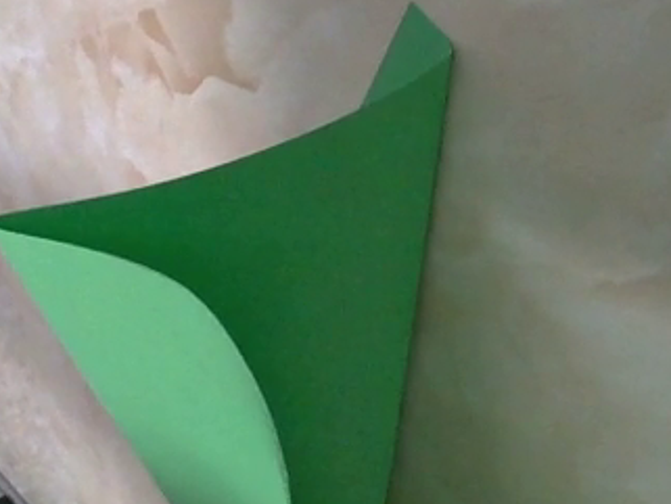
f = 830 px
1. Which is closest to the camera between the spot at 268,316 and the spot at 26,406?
the spot at 268,316
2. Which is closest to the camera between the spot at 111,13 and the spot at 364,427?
the spot at 364,427
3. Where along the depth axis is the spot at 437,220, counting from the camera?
13.8 cm
